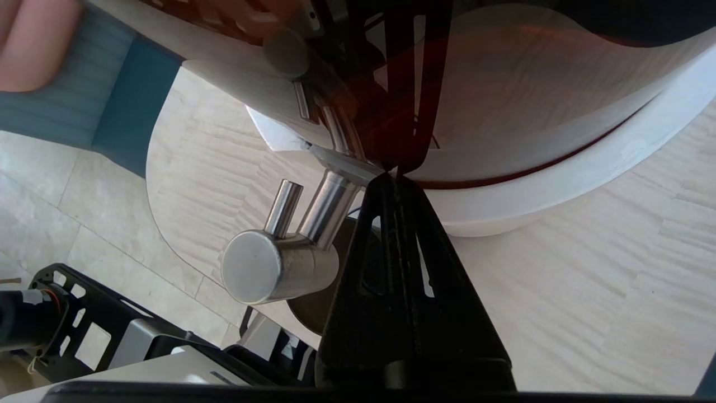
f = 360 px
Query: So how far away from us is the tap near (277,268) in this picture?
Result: 4.6 inches
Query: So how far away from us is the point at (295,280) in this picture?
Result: 4.9 inches
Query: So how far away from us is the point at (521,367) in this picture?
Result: 12.3 inches
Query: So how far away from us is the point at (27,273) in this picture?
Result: 70.8 inches
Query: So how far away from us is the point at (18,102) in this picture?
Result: 33.4 inches
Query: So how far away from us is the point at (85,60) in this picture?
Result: 36.3 inches
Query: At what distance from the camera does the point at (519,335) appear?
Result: 12.6 inches
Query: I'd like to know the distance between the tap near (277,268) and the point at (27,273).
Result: 93.4 inches
